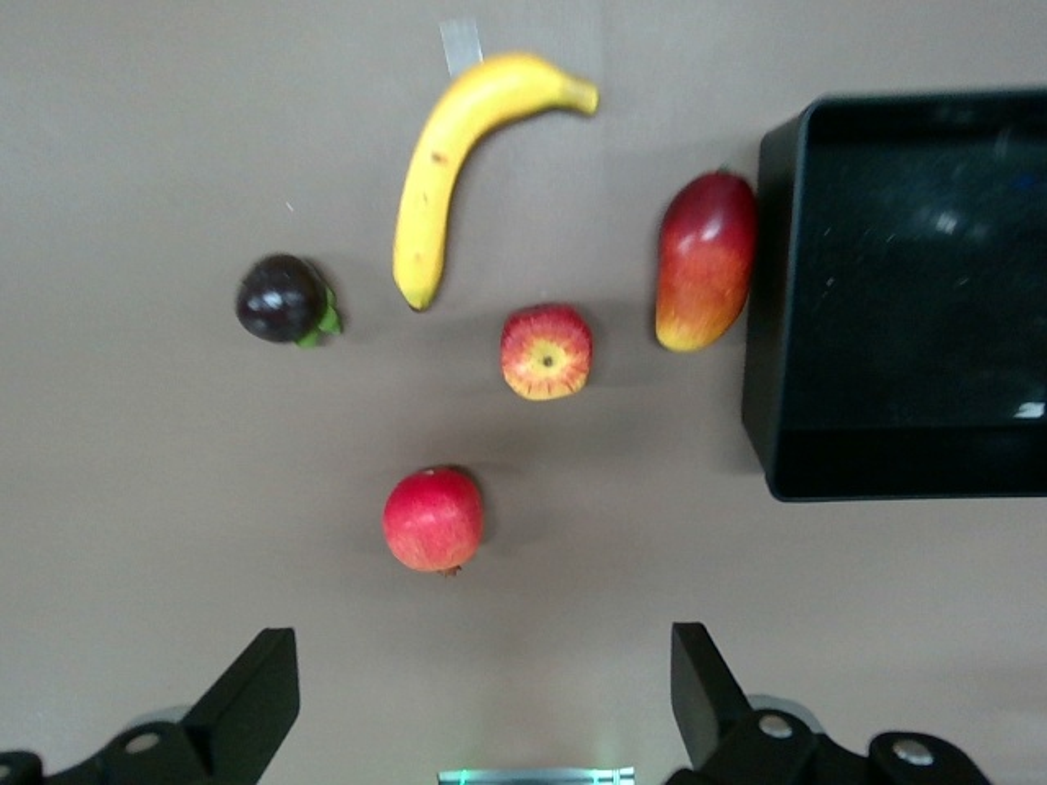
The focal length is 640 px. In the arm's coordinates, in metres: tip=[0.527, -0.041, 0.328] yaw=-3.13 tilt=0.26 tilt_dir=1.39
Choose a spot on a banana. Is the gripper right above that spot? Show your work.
Banana: pixel (514, 85)
Where the gripper would land: (532, 355)
Gap right in the image ≈ -0.010 m
Gap up in the image ≈ 0.165 m
Image right, in the arm's axes = (cos(yaw), sin(yaw)) = (cos(-3.13), sin(-3.13)) = (-1.000, -0.012)
Image up, in the arm's axes = (-sin(yaw), cos(yaw)) = (0.012, -1.000)
Move = gap right × image right + gap up × image up = -0.010 × (-1.000, -0.012) + 0.165 × (0.012, -1.000) = (0.012, -0.165) m
New position = tip + move = (0.527, -0.041) + (0.012, -0.165) = (0.539, -0.206) m
Length of the move = √(0.012² + (-0.165)²) = 0.165 m
Lined up (within 0.02 m)? 0.165 ≥ 0.02, so no
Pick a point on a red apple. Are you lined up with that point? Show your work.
Red apple: pixel (547, 339)
Where the gripper would land: (532, 355)
Gap right in the image ≈ 0.010 m
Gap up in the image ≈ 0.010 m
Image right, in the arm's axes = (cos(yaw), sin(yaw)) = (cos(-3.13), sin(-3.13)) = (-1.000, -0.012)
Image up, in the arm's axes = (-sin(yaw), cos(yaw)) = (0.012, -1.000)
Move = gap right × image right + gap up × image up = 0.010 × (-1.000, -0.012) + 0.010 × (0.012, -1.000) = (-0.010, -0.010) m
New position = tip + move = (0.527, -0.041) + (-0.010, -0.010) = (0.517, -0.051) m
Length of the move = √((-0.010)² + (-0.010)²) = 0.014 m
Lined up (within 0.02 m)? 0.014 < 0.02, so yes
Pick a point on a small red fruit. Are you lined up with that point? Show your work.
Small red fruit: pixel (434, 511)
Where the gripper would land: (532, 355)
Gap right in the image ≈ -0.073 m
Gap up in the image ≈ -0.118 m
Image right, in the arm's axes = (cos(yaw), sin(yaw)) = (cos(-3.13), sin(-3.13)) = (-1.000, -0.012)
Image up, in the arm's axes = (-sin(yaw), cos(yaw)) = (0.012, -1.000)
Move = gap right × image right + gap up × image up = -0.073 × (-1.000, -0.012) + (-0.118) × (0.012, -1.000) = (0.072, 0.119) m
New position = tip + move = (0.527, -0.041) + (0.072, 0.119) = (0.599, 0.078) m
Length of the move = √(0.072² + 0.119²) = 0.139 m
Lined up (within 0.02 m)? 0.139 ≥ 0.02, so no
